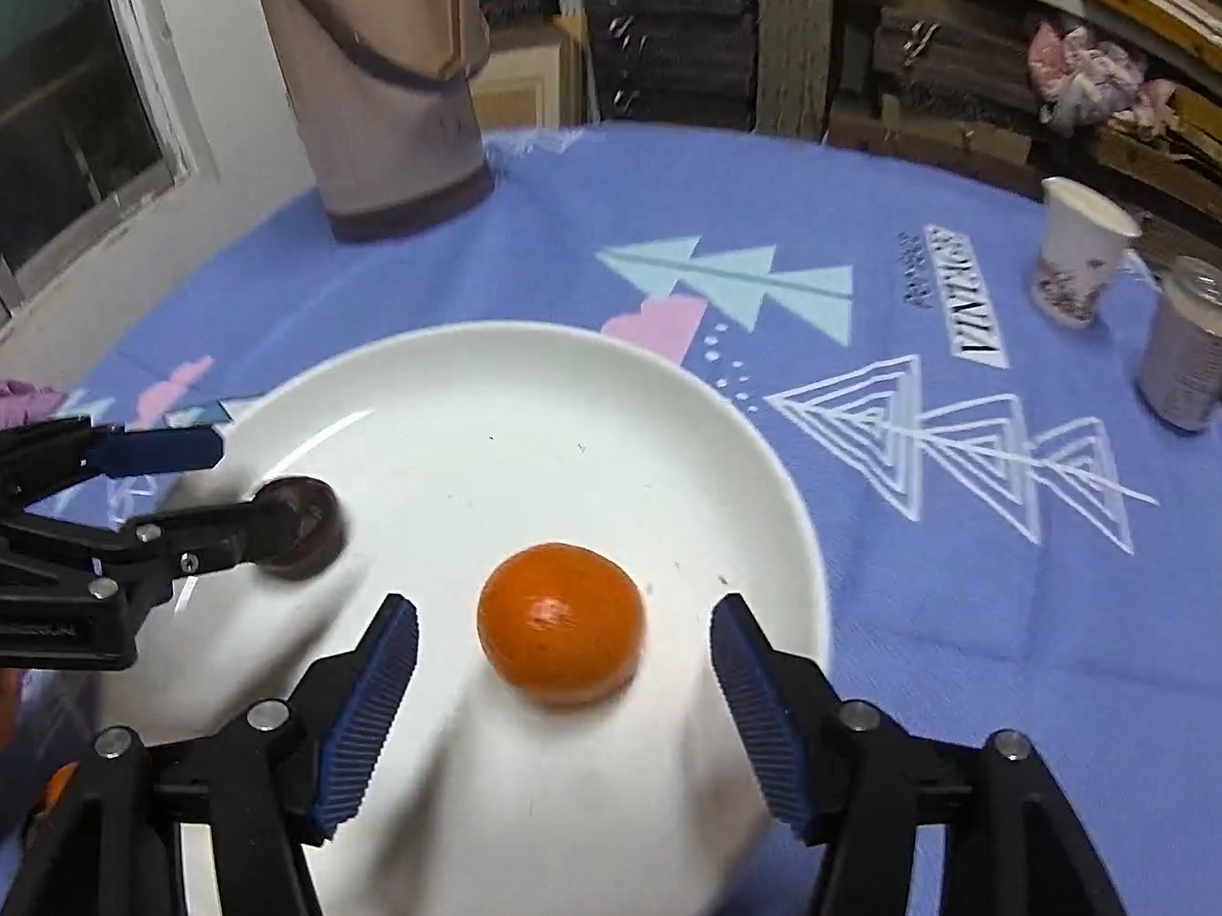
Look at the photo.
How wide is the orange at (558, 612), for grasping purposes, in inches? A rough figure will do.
It's about 2 in across.

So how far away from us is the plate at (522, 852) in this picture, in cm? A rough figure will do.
Roughly 13 cm.

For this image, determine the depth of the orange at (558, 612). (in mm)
Roughly 140 mm.

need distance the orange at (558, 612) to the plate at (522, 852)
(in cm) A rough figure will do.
Straight line: 7 cm.

